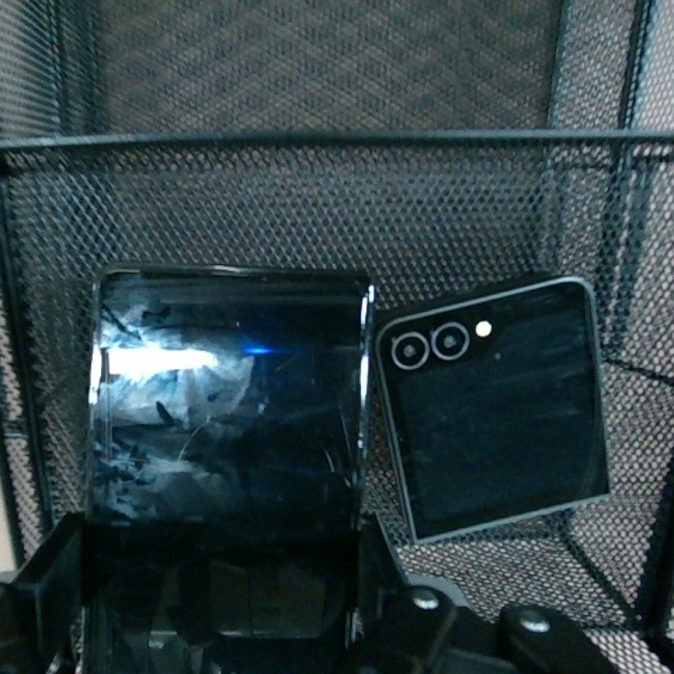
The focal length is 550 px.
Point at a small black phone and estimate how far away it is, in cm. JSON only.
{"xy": [490, 379], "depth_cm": 17.6}
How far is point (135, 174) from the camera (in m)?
0.17
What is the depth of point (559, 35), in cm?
27.5
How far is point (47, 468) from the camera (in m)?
0.19
